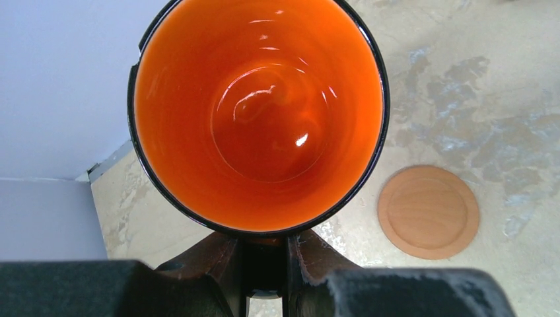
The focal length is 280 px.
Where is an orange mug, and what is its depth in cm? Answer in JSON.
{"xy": [259, 87], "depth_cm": 13.9}
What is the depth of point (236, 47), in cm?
12.3
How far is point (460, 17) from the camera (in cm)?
28.3
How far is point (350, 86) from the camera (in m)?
0.111
